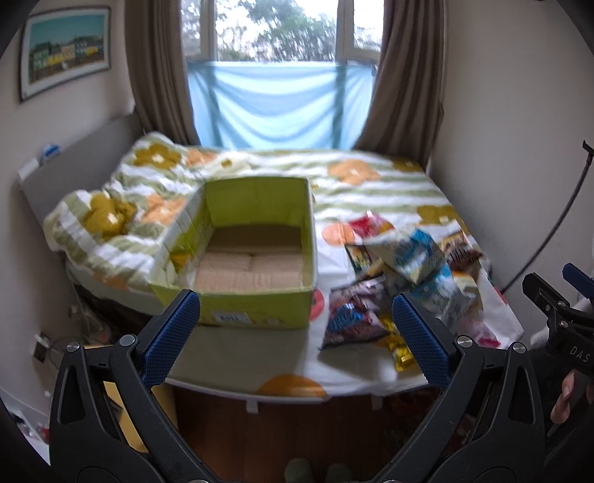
Euclidean the surface at (196, 89)–the surface at (273, 306) = 1.615 m
farther from viewpoint the surface at (346, 122) vs the surface at (273, 306) = the surface at (346, 122)
estimated depth of the surface at (196, 89) = 1.276 m
farther one between the surface at (276, 135) and the surface at (126, 180) = the surface at (276, 135)
depth at the surface at (141, 75) = 1.042 m
the surface at (363, 335) → the surface at (141, 75) length = 1.871 m
